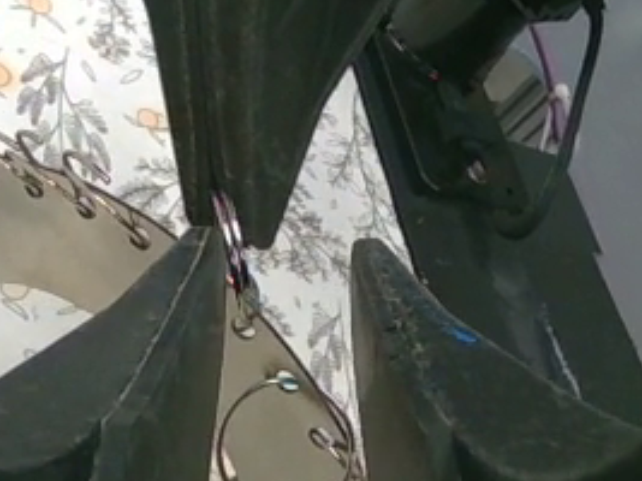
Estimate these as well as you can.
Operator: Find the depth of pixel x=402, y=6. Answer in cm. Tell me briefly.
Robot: 47.2 cm or so.
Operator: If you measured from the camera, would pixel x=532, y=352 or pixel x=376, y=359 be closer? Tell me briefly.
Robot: The closer one is pixel x=376, y=359.
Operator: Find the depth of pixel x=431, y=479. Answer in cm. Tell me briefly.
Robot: The depth is 6.6 cm.
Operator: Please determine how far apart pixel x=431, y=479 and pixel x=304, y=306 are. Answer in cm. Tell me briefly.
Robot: It's about 29.1 cm.
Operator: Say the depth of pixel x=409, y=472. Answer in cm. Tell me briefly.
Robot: Pixel x=409, y=472 sits about 7.8 cm away.
